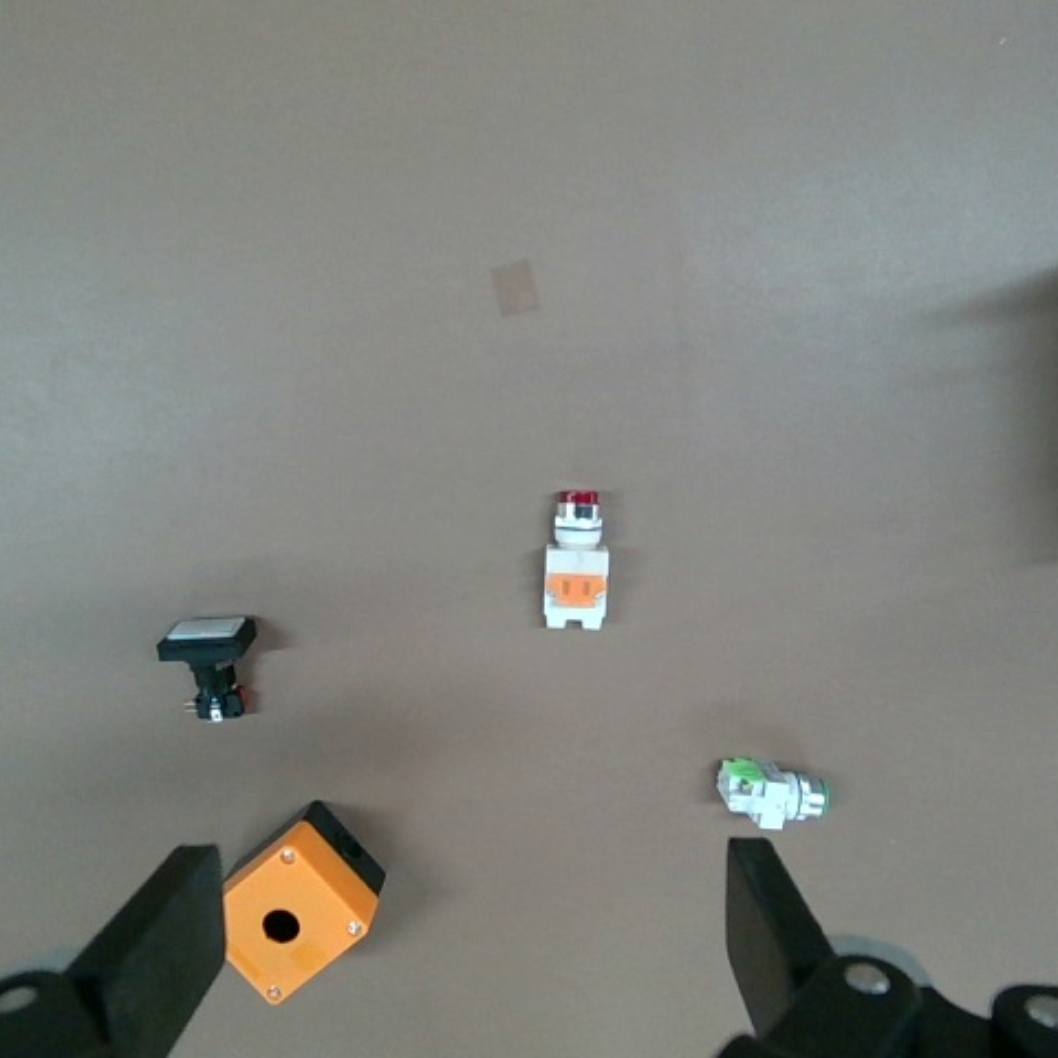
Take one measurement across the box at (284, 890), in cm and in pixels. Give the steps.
Actual span ≈ 7.8 cm
Edges: (253, 853), (338, 955)
Apparent span = √((338 − 253)² + (955 − 853)²) = 133 px
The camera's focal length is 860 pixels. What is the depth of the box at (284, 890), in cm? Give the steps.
Distance from the camera = focal length × actual span / apparent span = 860 × 7.8 / 133 = 50.4 cm
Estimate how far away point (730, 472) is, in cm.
52.2
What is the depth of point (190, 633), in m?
0.510
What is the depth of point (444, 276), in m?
0.505
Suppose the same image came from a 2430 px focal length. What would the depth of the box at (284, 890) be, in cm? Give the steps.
Distance from the camera = focal length × actual span / apparent span = 2430 × 7.8 / 133 = 142.5 cm
